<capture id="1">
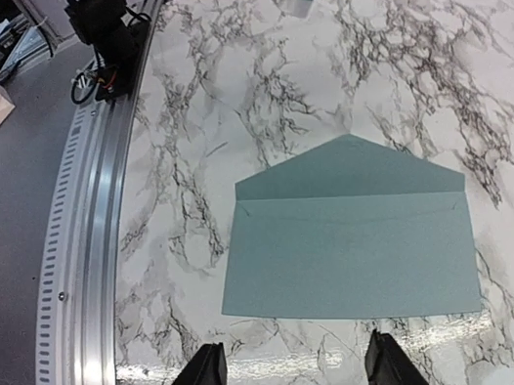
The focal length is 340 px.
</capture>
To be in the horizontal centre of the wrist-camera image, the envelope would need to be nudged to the left.
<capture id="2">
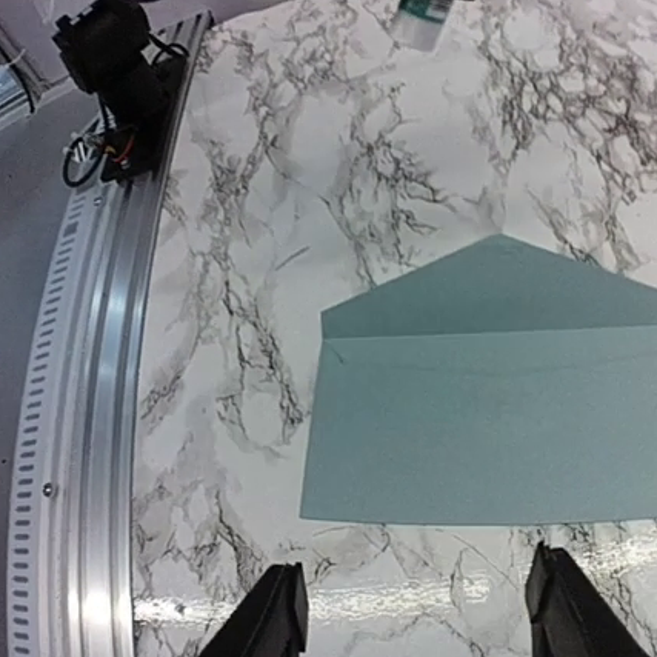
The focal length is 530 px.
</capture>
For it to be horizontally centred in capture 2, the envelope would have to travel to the left.
